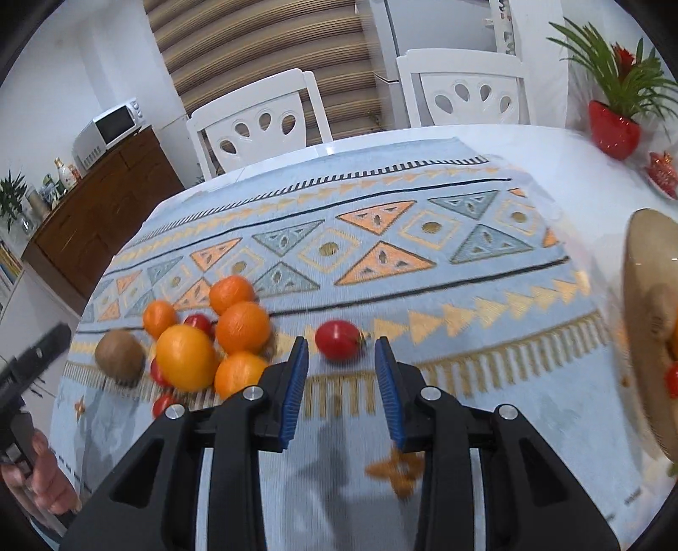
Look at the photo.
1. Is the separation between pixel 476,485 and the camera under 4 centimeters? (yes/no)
no
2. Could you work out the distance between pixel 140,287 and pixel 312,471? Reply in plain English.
About 33.6 centimeters apart.
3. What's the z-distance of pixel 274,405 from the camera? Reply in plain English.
7.5 centimeters or so.
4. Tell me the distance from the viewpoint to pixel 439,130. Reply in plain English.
41.6 centimeters from the camera.
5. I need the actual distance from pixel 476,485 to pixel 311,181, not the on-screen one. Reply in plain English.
Just about 37.5 centimeters.
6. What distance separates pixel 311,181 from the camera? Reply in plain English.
Maybe 34.7 centimeters.
